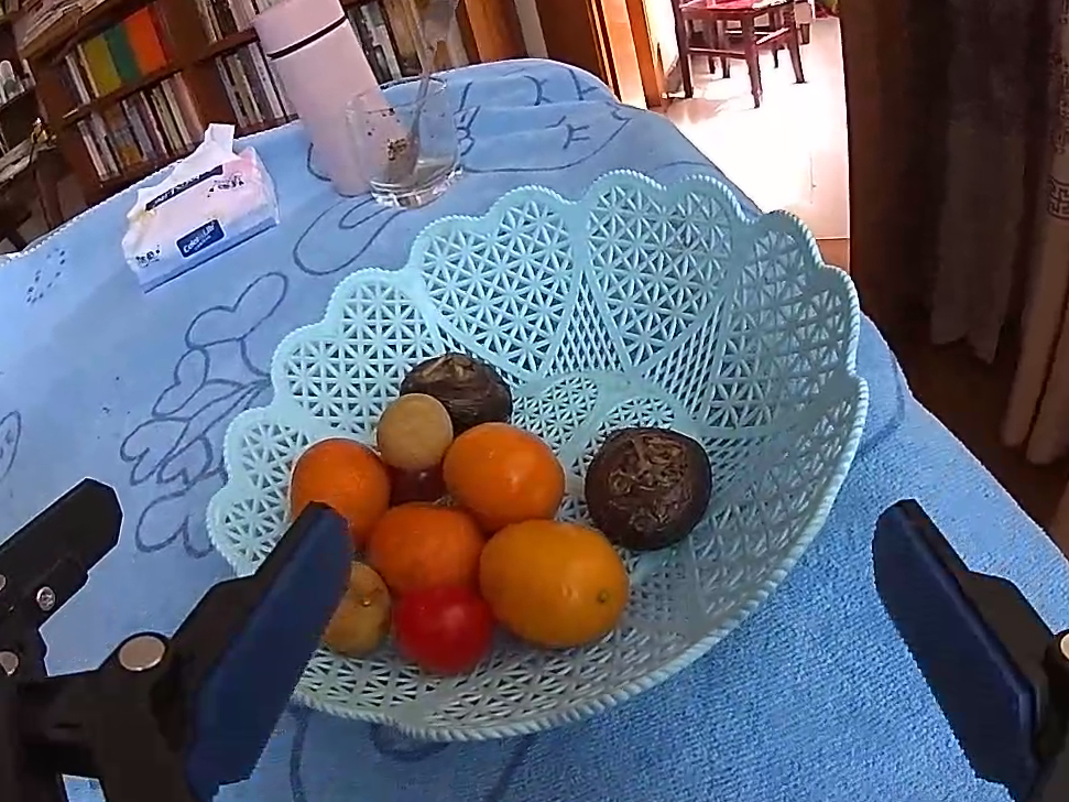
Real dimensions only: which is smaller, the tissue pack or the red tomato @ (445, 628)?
The red tomato.
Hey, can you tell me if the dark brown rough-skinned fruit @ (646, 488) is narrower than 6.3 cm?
Yes.
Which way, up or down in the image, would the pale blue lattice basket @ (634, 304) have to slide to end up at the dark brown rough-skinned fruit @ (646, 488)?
Down.
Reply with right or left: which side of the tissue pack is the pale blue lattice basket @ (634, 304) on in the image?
Right.
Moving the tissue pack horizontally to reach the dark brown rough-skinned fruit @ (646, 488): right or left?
Right.
